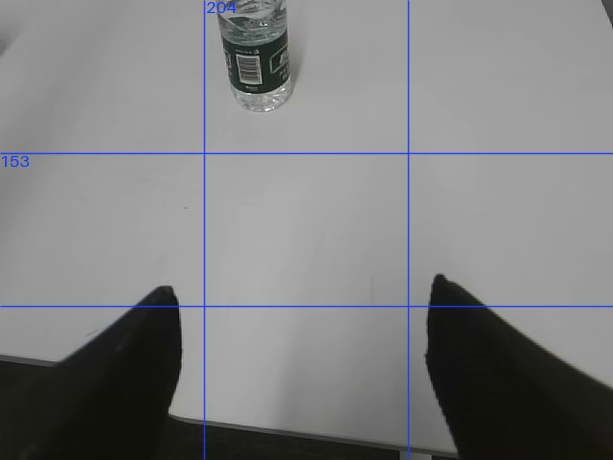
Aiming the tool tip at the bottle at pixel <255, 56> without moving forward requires 4 cm left and 3 cm up.
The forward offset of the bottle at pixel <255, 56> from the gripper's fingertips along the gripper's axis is 34 cm.
